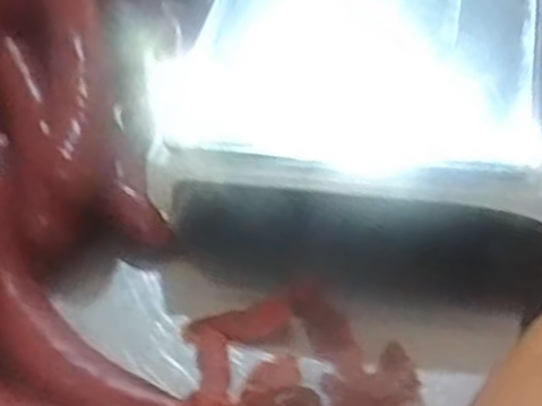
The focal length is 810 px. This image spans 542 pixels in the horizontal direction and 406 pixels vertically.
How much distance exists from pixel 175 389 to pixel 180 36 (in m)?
0.303

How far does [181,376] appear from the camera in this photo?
1.707 feet

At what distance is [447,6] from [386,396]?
0.281 metres

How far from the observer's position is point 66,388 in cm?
49.3

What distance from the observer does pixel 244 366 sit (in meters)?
0.511

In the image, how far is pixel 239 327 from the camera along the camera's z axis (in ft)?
1.742

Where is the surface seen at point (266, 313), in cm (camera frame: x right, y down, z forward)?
(-0.2, 7.2, 53.2)

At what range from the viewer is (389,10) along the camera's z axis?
1.954 ft

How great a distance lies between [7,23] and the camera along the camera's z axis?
24.52 inches

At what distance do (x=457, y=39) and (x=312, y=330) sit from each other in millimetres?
238

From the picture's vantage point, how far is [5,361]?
508 millimetres

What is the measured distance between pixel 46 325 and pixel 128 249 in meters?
0.083

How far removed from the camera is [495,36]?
0.570 metres

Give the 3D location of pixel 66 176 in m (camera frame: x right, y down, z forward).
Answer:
(-0.128, -0.015, 0.552)

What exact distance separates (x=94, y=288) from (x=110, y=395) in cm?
10.8

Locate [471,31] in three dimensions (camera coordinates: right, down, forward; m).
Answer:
(0.144, -0.124, 0.574)

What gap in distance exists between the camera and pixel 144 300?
0.559 meters
